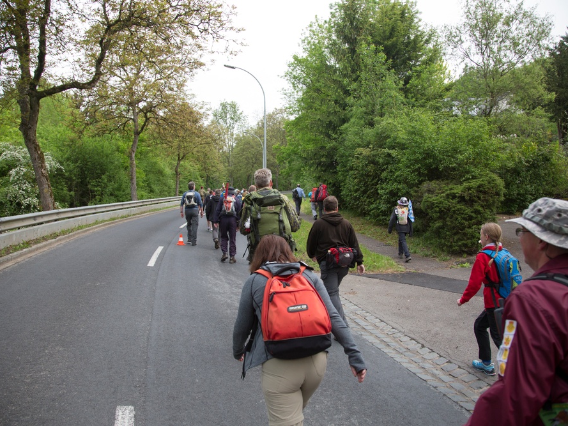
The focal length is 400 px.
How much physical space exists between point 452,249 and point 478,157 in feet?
10.2

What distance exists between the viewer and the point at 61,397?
342cm

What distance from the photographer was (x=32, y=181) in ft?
78.0

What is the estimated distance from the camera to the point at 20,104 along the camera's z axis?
14661mm

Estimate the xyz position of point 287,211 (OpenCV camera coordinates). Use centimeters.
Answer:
(4, -2, 544)

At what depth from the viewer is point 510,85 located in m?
23.3

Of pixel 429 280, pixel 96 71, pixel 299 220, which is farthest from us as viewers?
pixel 96 71

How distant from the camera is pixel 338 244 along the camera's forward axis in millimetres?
4997

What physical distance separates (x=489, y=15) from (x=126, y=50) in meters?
20.8

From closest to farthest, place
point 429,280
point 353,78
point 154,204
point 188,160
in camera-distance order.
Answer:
point 429,280 → point 353,78 → point 154,204 → point 188,160

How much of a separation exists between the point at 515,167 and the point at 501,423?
1721cm

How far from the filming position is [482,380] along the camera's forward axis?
421 centimetres

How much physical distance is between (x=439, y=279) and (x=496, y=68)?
68.1 ft

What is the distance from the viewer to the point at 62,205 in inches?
1146

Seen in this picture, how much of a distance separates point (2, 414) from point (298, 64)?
86.7 ft

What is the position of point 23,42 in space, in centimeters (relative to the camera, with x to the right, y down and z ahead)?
(-856, -561, 1292)

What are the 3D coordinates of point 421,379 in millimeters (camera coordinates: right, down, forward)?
(1450, 1764, 4240)

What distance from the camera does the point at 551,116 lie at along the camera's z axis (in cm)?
3258

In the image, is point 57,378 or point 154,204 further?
point 154,204

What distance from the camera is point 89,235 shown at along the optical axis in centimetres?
1381

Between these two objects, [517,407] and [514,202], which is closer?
[517,407]

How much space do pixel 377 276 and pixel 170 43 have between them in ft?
40.0

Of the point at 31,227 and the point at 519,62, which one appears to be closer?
the point at 31,227
